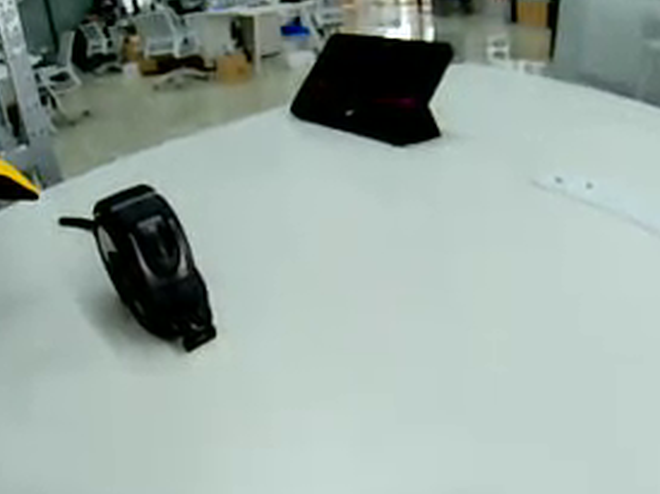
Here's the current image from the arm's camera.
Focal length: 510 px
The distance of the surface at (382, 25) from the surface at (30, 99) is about 4.716 meters.
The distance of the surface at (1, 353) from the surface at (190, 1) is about 5.844 meters.
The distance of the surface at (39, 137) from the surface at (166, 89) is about 3.235 meters.
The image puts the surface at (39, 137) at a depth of 0.957 meters.
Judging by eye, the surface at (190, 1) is 5.194 meters from the camera.
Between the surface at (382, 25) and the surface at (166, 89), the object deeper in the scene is the surface at (382, 25).
